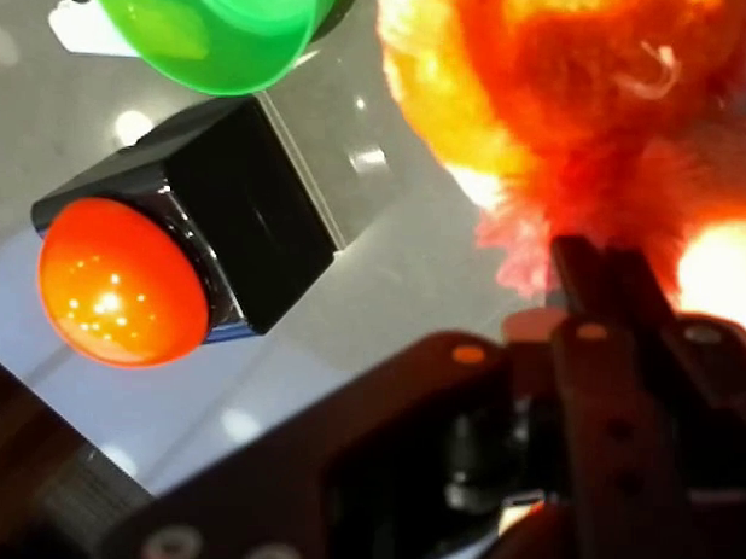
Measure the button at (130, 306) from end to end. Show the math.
Real size ~ 8.4 cm
Edge pixels: (61, 211), (170, 361)
Size in pixels = sqrt((170 - 61)**2 + (361 - 211)**2) = 185 px
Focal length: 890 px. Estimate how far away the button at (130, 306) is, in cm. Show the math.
Depth = focal length * real size / size in pixels = 890 * 8.4 / 185 = 40.4 cm
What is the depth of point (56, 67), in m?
0.497
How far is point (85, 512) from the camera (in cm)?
246.9
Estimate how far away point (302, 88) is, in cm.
43.0
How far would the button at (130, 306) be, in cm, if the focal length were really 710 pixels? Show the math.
Depth = focal length * real size / size in pixels = 710 * 8.4 / 185 = 32.2 cm
